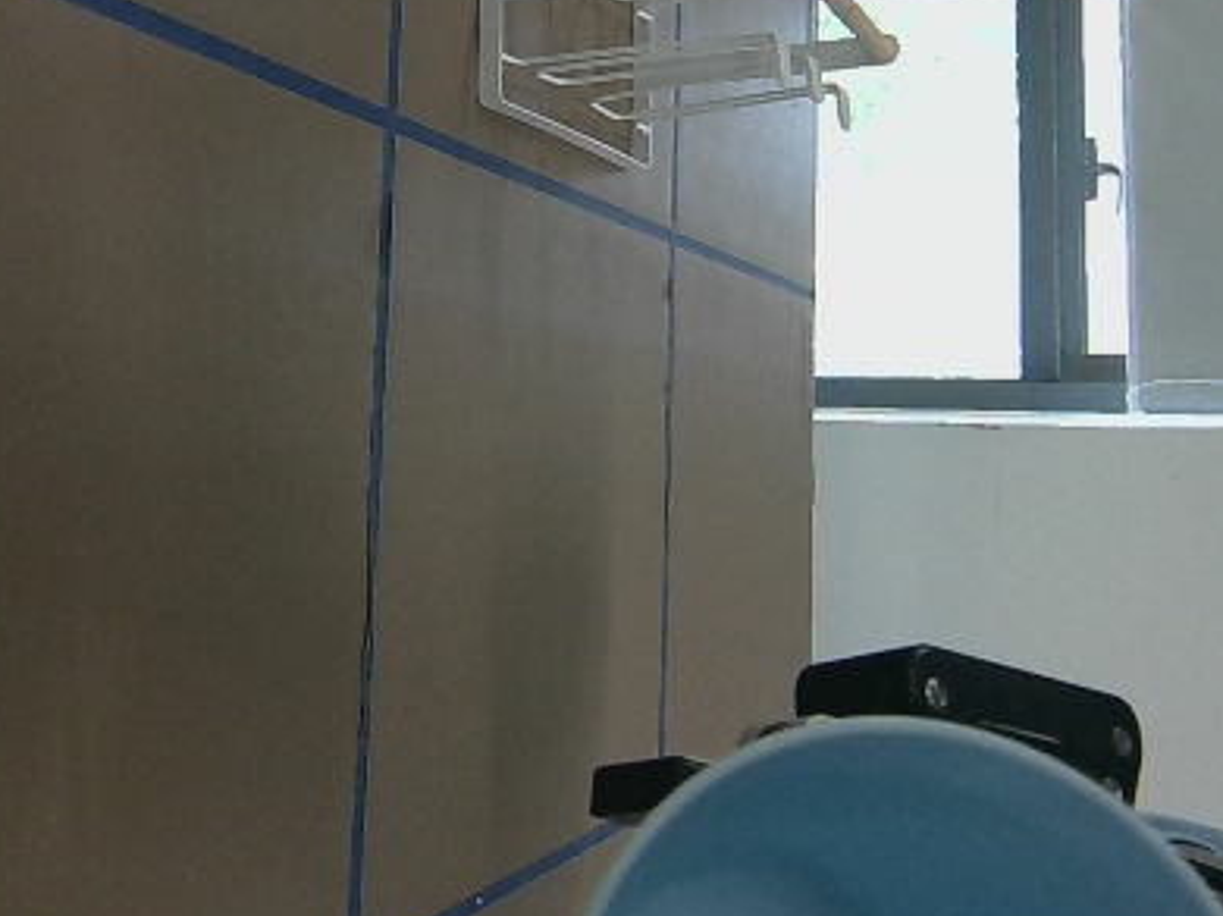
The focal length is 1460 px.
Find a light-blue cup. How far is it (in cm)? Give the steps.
Pixel: (867, 873)
Edges: (609, 875), (1193, 875)
Span in pixels = 1193 - 609 = 584 px
Actual span: about 9.1 cm
Depth = focal length * actual span / span in pixels = 1460 * 9.1 / 584 = 22.8 cm
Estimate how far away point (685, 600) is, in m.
1.069
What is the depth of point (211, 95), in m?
0.588
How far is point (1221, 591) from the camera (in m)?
2.269
